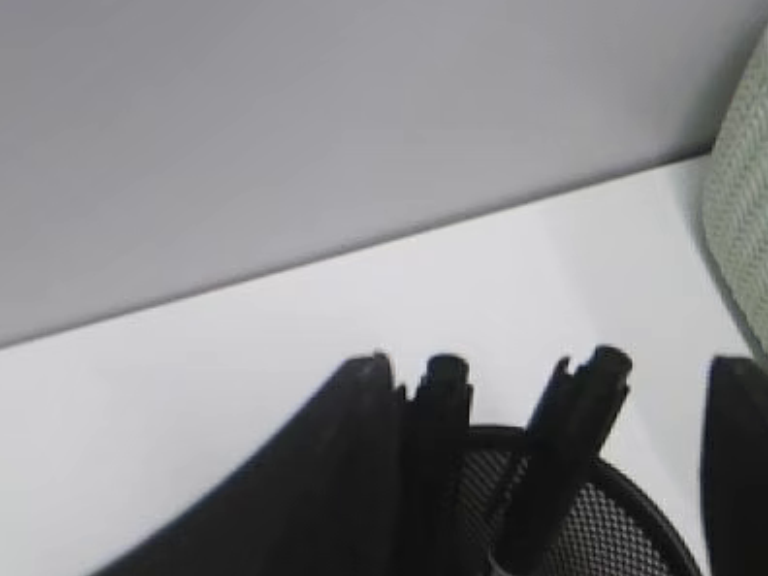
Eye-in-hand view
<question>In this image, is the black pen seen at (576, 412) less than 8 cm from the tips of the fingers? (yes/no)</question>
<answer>Yes</answer>
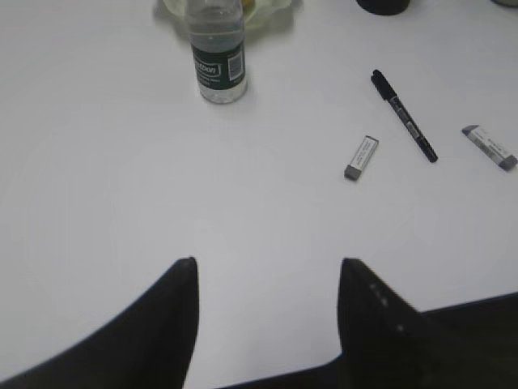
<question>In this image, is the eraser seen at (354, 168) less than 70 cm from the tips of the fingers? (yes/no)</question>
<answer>Yes</answer>
